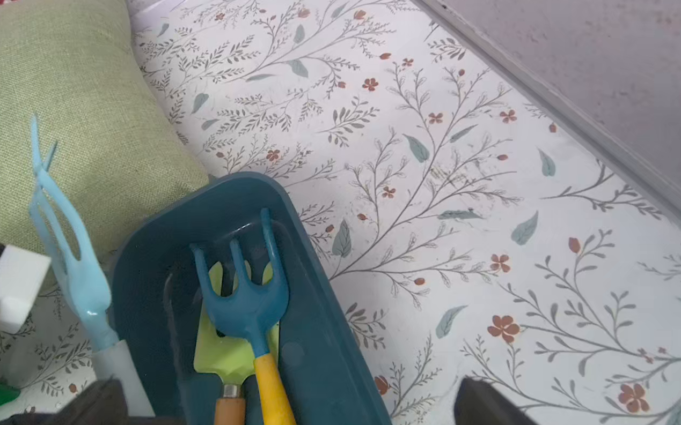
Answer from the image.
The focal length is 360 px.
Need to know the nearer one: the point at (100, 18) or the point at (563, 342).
point at (563, 342)
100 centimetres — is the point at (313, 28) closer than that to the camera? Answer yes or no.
yes
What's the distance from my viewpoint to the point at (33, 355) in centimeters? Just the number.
32.4
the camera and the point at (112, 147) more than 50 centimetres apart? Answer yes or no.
no
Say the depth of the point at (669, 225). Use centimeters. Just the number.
30.3
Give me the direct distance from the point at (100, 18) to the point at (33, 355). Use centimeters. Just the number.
34.6
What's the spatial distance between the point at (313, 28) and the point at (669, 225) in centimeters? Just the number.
38.2
